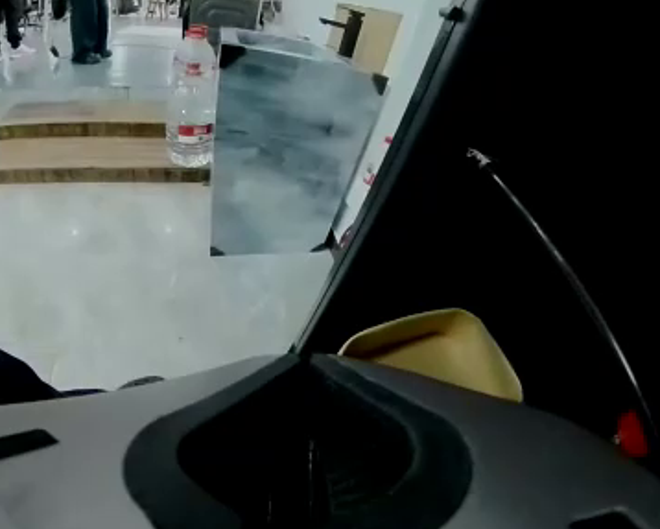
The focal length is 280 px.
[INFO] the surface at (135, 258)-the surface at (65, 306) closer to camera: surface at (65, 306)
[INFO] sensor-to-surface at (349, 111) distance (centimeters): 79
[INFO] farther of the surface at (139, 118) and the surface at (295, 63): surface at (139, 118)
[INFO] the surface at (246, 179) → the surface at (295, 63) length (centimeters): 40
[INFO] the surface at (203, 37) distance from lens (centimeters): 114
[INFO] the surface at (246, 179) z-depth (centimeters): 87
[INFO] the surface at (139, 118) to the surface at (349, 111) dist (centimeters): 133
